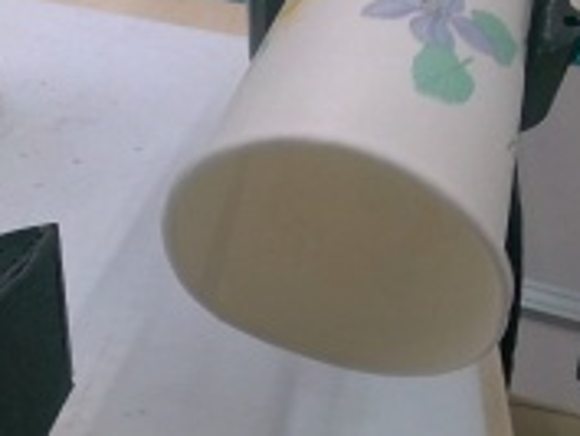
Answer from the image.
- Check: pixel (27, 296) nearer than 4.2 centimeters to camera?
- No
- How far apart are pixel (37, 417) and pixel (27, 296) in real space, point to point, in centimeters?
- Approximately 1.6 centimeters
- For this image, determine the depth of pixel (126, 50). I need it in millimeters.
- Approximately 466 millimeters
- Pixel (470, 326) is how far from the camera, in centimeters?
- Approximately 11.7 centimeters
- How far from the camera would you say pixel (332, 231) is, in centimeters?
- Approximately 11.3 centimeters
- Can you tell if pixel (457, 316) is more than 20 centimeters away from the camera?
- No
